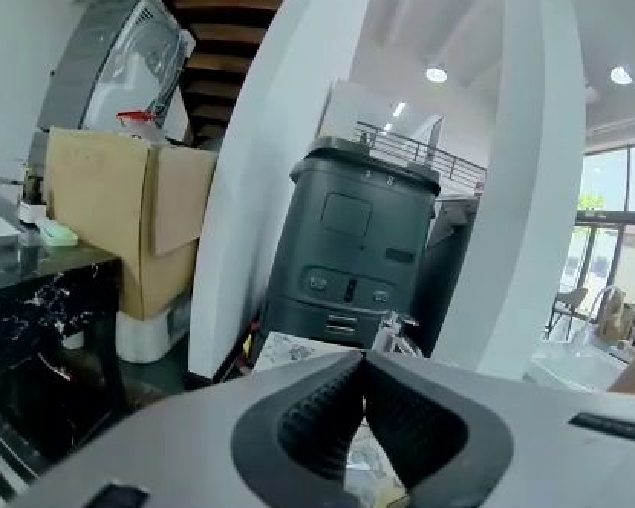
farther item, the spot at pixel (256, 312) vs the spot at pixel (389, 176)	The spot at pixel (256, 312).
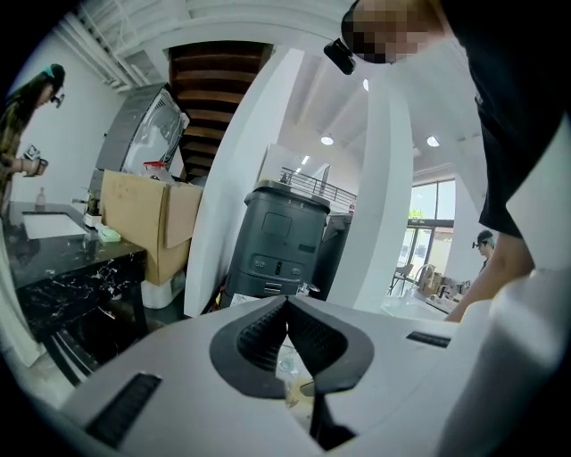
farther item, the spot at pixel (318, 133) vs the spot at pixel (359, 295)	The spot at pixel (318, 133).
